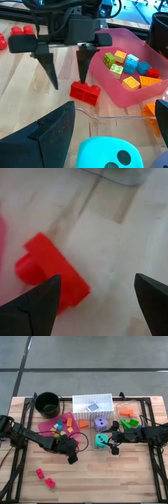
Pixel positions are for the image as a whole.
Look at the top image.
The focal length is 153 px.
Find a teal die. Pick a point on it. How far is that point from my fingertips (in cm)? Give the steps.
Where the fingertips would meet: at (119, 109), depth ≈ 10.9 cm
Teal die: at (105, 152), depth ≈ 18.2 cm
Forward = object depth - fingertip depth = 18.2 - 10.9 = 7.3 cm
Right of the fingertips ≈ -1.0 cm
Down from the fingertips ≈ 6.3 cm
Distance = sqrt(forward^2 + right^2 + down^2) = sqrt(7.3^2 + (-1.0)^2 + 6.3^2) = 9.7 cm
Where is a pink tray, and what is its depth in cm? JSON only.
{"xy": [116, 95], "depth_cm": 33.5}
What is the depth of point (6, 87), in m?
0.32
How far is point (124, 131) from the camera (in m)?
0.30
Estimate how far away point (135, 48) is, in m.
0.51
